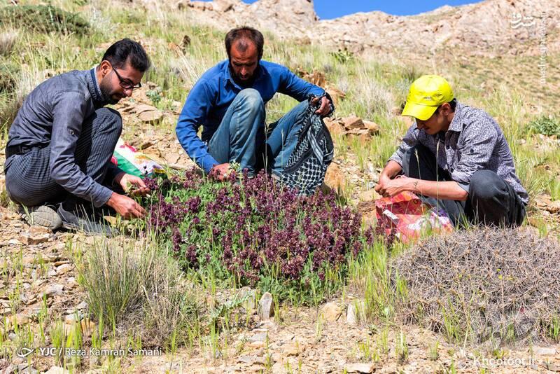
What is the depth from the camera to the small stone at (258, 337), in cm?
284.0
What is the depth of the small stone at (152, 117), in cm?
635.2
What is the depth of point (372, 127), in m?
6.762
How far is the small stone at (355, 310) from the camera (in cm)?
300.8
